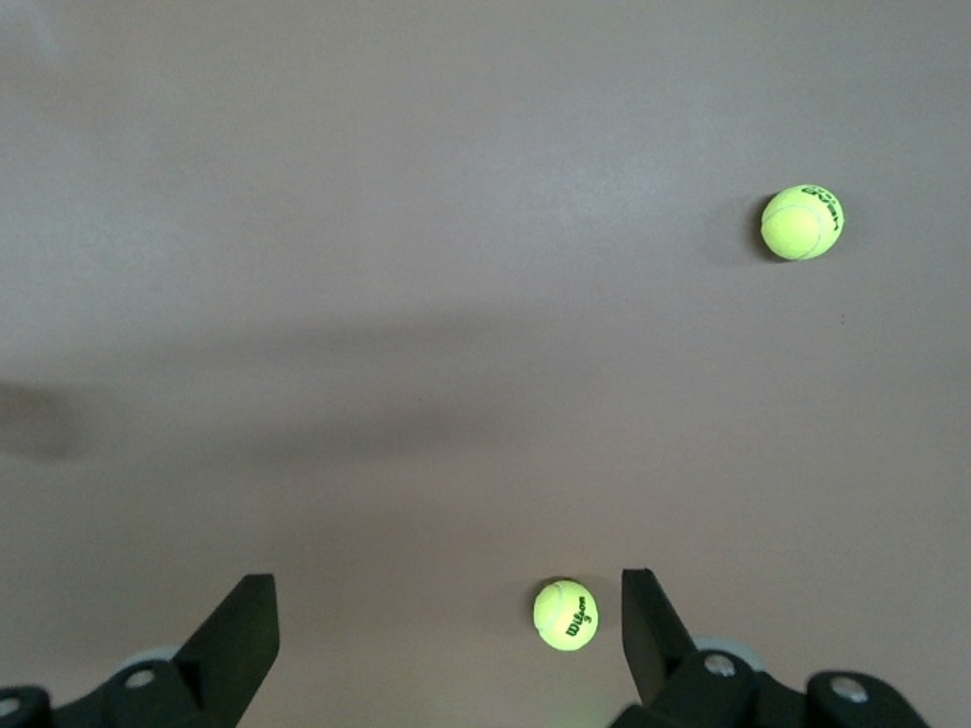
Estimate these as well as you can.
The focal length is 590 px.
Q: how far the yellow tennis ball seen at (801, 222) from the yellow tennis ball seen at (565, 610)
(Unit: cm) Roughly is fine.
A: The segment joining the yellow tennis ball seen at (801, 222) and the yellow tennis ball seen at (565, 610) has a length of 43 cm.
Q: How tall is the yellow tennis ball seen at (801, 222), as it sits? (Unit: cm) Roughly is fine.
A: As it sits, the yellow tennis ball seen at (801, 222) is 6 cm tall.
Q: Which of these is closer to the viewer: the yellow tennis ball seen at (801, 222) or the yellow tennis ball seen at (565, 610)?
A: Weighing the yellow tennis ball seen at (801, 222) against the yellow tennis ball seen at (565, 610) for camera distance, the nearer is the yellow tennis ball seen at (801, 222).
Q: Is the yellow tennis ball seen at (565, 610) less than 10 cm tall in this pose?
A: yes
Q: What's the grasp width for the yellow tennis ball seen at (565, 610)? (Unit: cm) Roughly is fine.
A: Side to side, the width of the yellow tennis ball seen at (565, 610) is about 6 cm.
